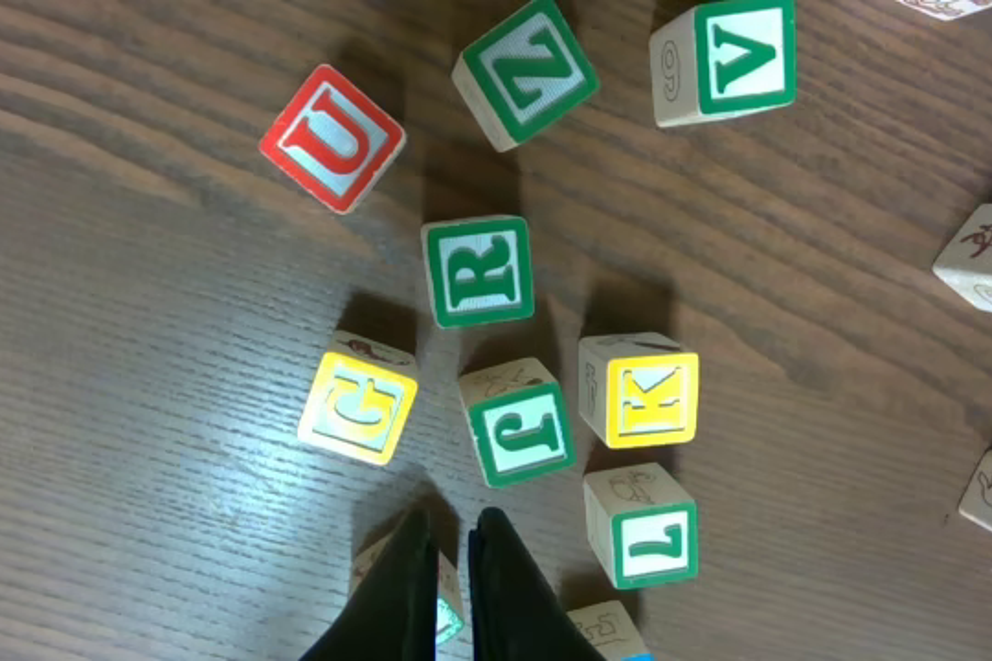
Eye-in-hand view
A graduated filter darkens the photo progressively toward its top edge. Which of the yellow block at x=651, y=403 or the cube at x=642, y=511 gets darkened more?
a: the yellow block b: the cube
a

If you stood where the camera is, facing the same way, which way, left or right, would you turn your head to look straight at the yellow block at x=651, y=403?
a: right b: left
a

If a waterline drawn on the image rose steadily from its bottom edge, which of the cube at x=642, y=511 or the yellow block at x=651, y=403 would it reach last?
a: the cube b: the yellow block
b

